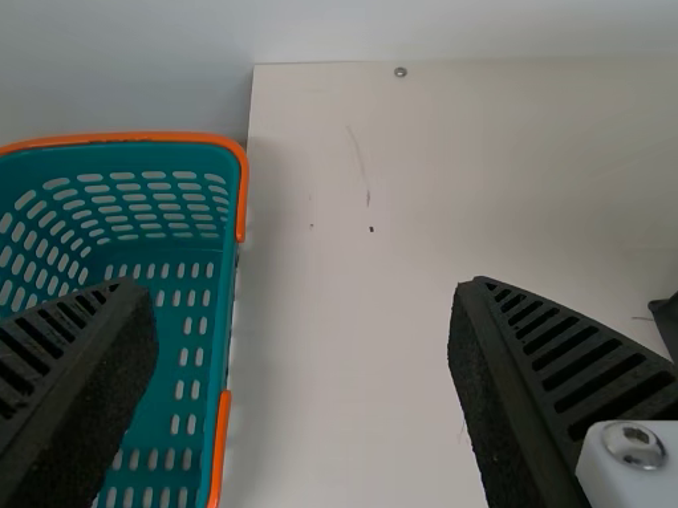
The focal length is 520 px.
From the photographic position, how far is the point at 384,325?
0.459 metres

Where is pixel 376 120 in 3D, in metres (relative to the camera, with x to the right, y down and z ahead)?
(0.041, -0.146, 0.563)

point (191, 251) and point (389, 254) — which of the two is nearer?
point (389, 254)

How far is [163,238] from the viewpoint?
0.579m

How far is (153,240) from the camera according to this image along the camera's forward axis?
58.3 cm

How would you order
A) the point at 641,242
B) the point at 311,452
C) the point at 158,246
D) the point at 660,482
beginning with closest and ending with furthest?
the point at 660,482 → the point at 311,452 → the point at 641,242 → the point at 158,246

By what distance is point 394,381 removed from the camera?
438mm

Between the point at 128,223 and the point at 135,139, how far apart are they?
124mm

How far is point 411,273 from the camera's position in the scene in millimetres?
481

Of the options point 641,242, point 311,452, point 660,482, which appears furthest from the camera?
point 641,242

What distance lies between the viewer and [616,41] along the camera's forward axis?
0.579 meters

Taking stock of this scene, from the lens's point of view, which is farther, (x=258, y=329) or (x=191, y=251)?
(x=191, y=251)

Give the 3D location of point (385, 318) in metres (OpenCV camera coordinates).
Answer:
(0.041, 0.058, 0.462)

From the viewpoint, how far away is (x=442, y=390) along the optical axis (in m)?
0.433

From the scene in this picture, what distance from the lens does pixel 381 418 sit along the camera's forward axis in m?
0.424

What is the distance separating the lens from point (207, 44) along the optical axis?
1.899 feet

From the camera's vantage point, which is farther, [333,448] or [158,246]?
[158,246]

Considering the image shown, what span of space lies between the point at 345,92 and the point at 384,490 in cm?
40.9

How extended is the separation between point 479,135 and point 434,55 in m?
0.122

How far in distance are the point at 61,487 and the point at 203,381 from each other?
1.521ft

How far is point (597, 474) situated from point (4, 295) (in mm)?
521

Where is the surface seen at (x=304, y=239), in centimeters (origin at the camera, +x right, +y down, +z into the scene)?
(-3.3, -1.4, 50.0)

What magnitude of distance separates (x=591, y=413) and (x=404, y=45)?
22.49 inches
